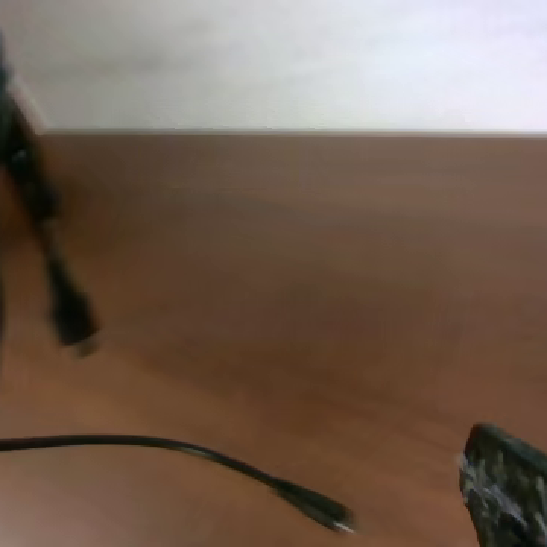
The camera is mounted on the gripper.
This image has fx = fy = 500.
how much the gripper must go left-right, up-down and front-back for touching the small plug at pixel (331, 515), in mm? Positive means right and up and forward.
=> 76, -238, 179
